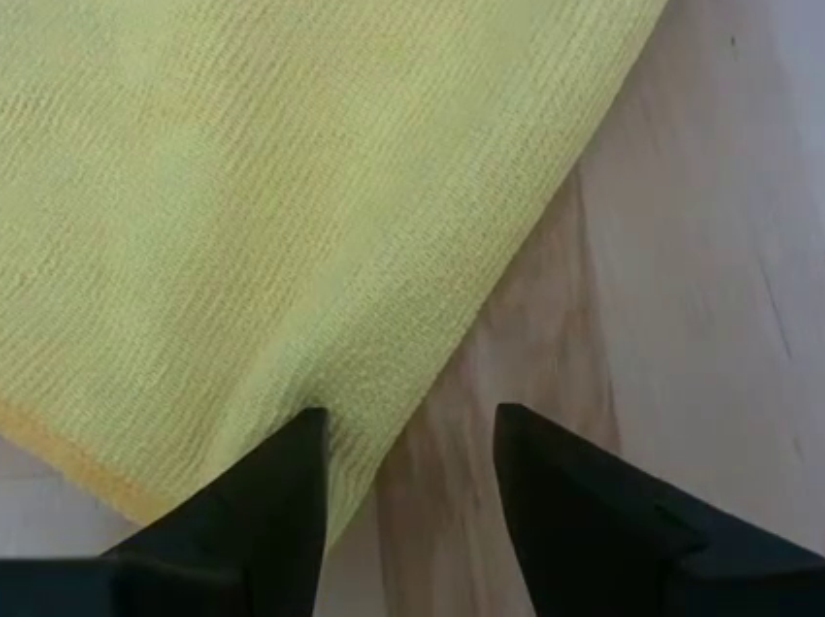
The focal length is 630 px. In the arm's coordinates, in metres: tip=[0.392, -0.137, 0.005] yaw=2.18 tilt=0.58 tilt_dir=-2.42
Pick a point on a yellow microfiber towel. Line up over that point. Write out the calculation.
Yellow microfiber towel: at (152, 191)
Going straight down, the gripper lands at: (406, 435)
Gap right in the image: about -0.049 m
Gap up in the image: about 0.047 m
Image right, in the arm's axes = (cos(yaw), sin(yaw)) = (cos(2.18), sin(2.18)) = (-0.572, 0.820)
Image up, in the arm's axes = (-sin(yaw), cos(yaw)) = (-0.820, -0.572)
Move = gap right * image right + gap up * image up = -0.049 * (-0.572, 0.820) + 0.047 * (-0.820, -0.572) = (-0.011, -0.067) m
Target = tip + move = (0.392, -0.137) + (-0.011, -0.067) = (0.381, -0.204) m
Distance to move = sqrt((-0.011)^2 + (-0.067)^2) = 0.068 m
Already lined up (within 0.02 m)? 0.068 >= 0.02, so no
